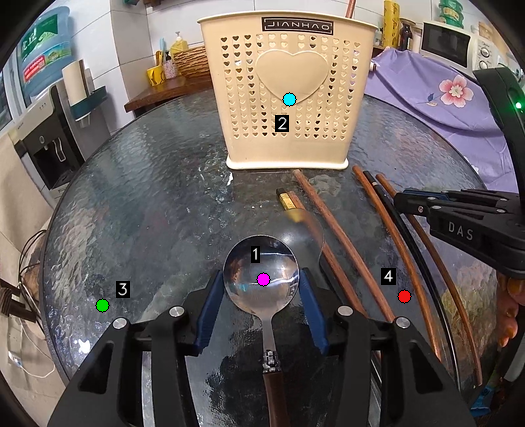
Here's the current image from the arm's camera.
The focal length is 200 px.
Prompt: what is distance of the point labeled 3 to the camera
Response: 11.5 centimeters

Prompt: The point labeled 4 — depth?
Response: 11.1 centimeters

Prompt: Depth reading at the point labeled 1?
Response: 11.8 centimeters

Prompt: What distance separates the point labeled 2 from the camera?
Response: 14.3 centimeters

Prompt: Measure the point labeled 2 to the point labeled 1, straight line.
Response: 14.0 centimeters

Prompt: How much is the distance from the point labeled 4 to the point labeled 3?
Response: 23.3 centimeters

